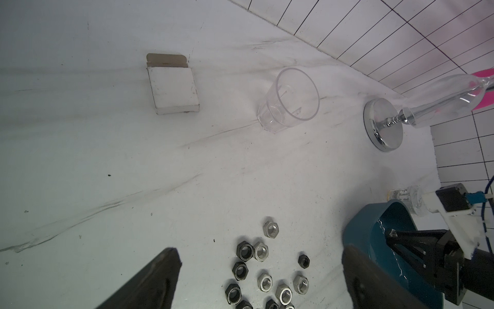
lateral gap from the fingertips to the black nut at (304, 261): 9.4 cm right
the black nut at (304, 261) depth estimate: 31.9 cm
in-hand camera vertical offset from the gripper axis to the black nut at (304, 261): 21.9 cm down
